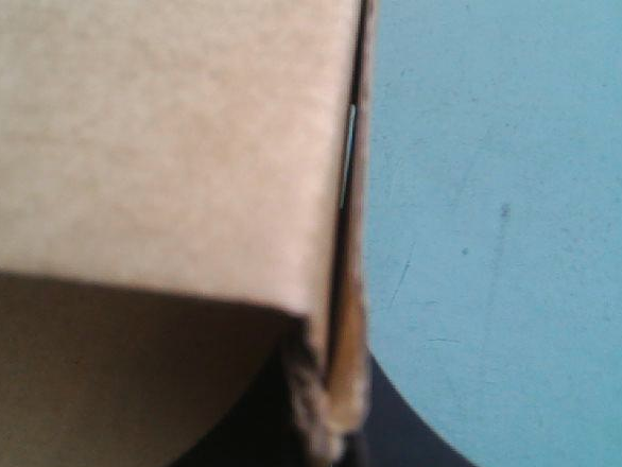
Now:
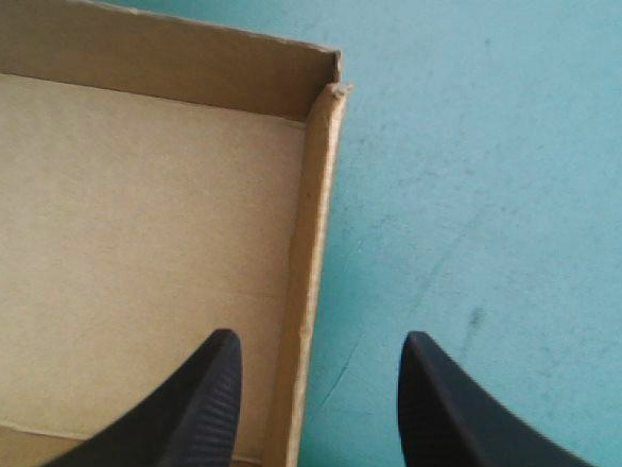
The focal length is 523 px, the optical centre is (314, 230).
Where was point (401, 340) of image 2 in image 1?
[450, 236]
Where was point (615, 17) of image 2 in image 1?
out of view
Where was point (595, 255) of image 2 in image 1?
[584, 152]
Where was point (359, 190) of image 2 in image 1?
[392, 121]
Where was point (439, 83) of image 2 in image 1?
[438, 38]
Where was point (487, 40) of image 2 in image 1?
[467, 6]
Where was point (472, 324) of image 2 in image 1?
[503, 216]
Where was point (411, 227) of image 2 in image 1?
[439, 146]
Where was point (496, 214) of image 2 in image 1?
[502, 130]
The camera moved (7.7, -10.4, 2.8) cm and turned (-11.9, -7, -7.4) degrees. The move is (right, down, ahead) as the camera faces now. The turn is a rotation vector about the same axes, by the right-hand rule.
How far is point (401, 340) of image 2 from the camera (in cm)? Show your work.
Same point in image 1: (450, 236)
Lens distortion: small
With the camera's turn undone = (450, 236) rotated by (11.9, 7, 7.4) degrees = (529, 147)
Parallax in y = 147 − 340 = -193 px
Pixels from centre = 147 − 230 = -83 px
Depth = (focal length × move down − pixels from centre × move ahead) ÷ parallax = (523 × (-10.4) − (-83) × 2.8) ÷ (-193) = (-5439.2 − (-232.4)) ÷ (-193) = -5206.8 ÷ (-193) = 27.0 cm
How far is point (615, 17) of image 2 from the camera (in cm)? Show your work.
Same point in image 1: out of view, so can't triangulate
Depth ≈ 27.8 cm
